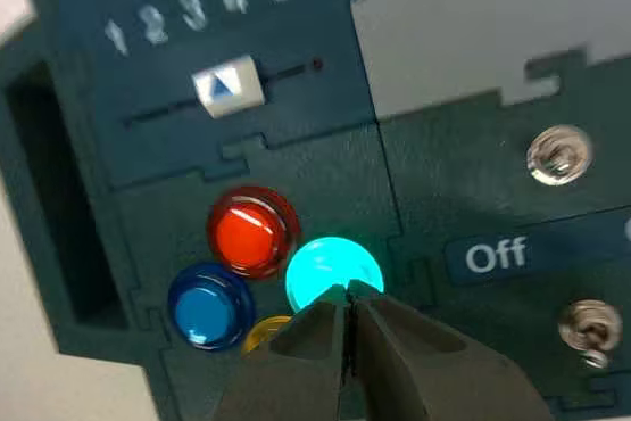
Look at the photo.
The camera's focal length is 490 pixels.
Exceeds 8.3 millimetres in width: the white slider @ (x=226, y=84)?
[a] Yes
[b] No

[a]

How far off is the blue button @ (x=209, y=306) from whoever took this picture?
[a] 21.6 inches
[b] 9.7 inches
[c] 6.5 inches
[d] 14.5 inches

[c]

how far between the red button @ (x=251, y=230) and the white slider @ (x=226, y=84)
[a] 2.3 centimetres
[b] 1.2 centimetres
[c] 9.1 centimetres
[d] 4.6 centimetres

[d]

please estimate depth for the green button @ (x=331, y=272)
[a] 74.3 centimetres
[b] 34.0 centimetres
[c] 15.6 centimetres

[c]

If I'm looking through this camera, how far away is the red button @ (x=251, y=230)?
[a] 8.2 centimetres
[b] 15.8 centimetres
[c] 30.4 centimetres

[b]

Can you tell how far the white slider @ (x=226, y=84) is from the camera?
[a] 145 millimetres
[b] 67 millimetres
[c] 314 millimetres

[a]

